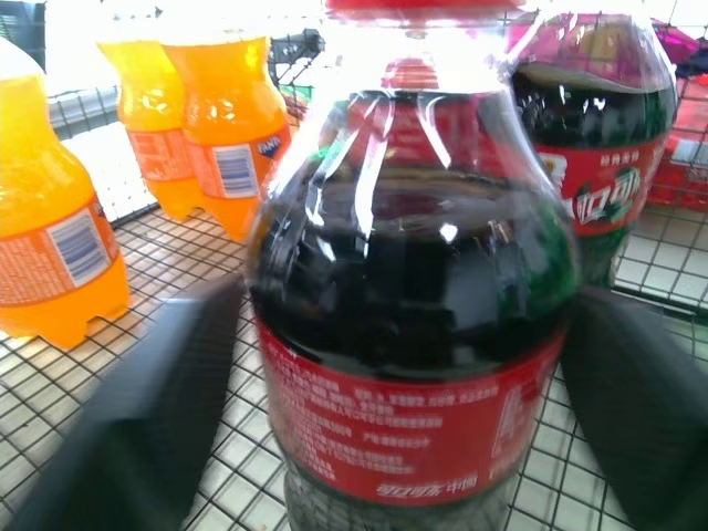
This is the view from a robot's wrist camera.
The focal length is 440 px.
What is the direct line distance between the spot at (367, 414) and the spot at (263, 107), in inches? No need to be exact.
9 inches
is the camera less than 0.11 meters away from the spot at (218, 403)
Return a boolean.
True
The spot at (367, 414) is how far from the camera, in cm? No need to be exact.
7 centimeters
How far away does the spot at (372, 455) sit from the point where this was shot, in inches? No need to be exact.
3 inches
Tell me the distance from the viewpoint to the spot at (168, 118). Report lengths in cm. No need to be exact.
28 centimeters
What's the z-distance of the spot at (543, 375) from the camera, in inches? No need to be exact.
3 inches
